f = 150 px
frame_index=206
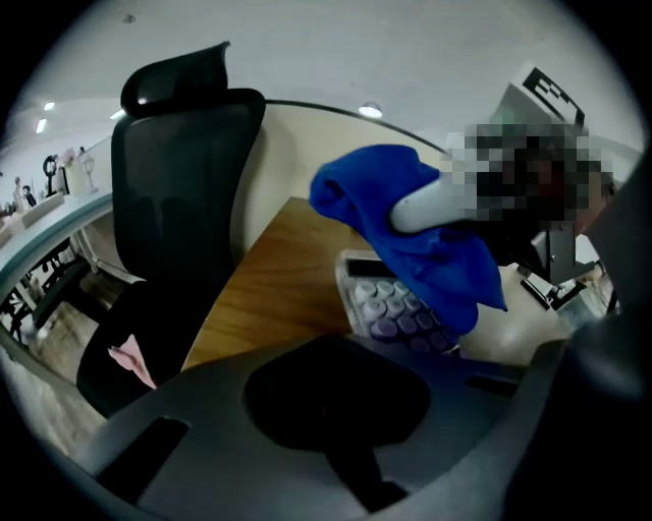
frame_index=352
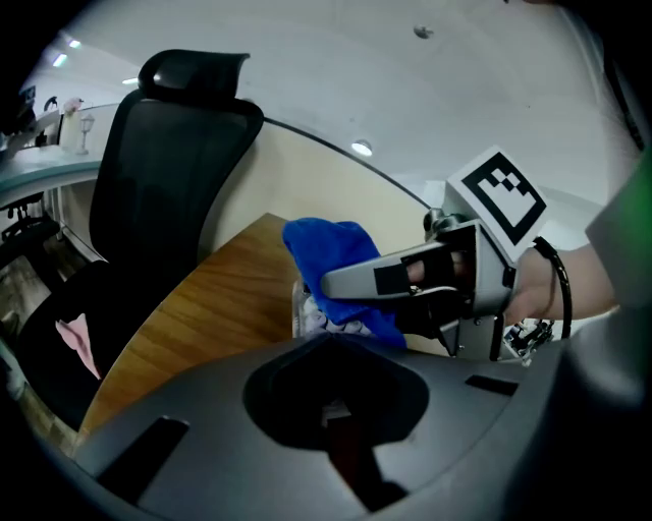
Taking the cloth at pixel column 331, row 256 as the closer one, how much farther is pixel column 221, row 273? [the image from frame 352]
2.5 cm.
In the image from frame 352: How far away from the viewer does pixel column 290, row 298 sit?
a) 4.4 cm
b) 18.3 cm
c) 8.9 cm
b
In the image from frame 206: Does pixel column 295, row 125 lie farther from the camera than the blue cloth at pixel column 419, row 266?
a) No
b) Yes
b
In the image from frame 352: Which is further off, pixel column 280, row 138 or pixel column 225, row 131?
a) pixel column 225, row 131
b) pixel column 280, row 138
b
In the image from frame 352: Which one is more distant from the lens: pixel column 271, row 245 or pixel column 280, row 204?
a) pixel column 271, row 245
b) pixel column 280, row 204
b
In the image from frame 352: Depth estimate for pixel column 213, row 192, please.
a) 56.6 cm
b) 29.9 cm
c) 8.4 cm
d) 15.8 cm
b
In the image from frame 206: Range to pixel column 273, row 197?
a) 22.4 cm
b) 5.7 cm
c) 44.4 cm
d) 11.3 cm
c
